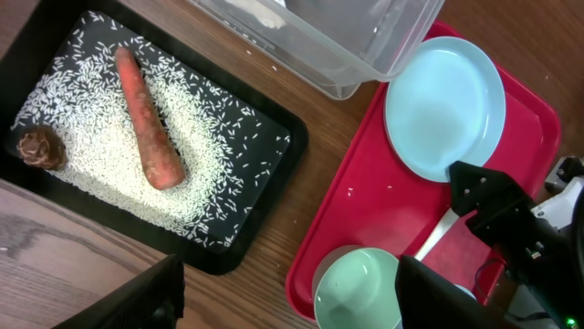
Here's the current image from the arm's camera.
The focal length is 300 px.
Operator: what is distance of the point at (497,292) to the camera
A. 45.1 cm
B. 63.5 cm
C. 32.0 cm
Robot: A. 45.1 cm
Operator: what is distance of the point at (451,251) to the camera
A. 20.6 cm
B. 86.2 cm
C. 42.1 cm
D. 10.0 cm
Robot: C. 42.1 cm
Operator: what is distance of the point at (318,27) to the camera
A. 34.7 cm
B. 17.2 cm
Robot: A. 34.7 cm
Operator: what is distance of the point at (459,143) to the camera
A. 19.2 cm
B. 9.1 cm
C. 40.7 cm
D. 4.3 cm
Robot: C. 40.7 cm
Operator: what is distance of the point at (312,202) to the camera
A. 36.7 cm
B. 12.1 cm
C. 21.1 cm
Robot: A. 36.7 cm
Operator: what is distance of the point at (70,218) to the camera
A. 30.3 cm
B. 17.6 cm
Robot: A. 30.3 cm
